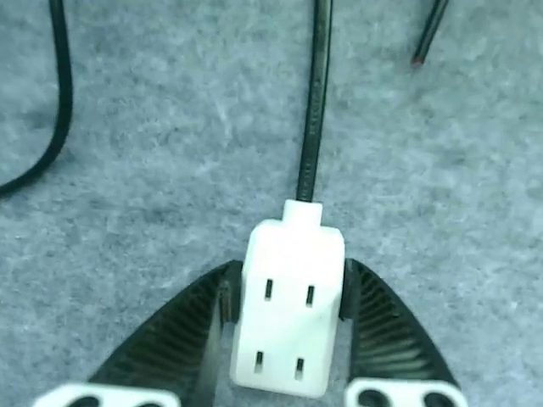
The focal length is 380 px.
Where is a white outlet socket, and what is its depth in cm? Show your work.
Pixel: (288, 340)
Opposite edges: (242, 290), (339, 304)
Span in pixels = sqrt((339 - 242)^2 + (304 - 290)^2) = 98 px
Actual span ≈ 3.0 cm
Depth = focal length * actual span / span in pixels = 380 * 3.0 / 98 = 11.6 cm
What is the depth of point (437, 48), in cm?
11.4
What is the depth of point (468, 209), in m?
0.120
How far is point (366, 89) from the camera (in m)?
0.118
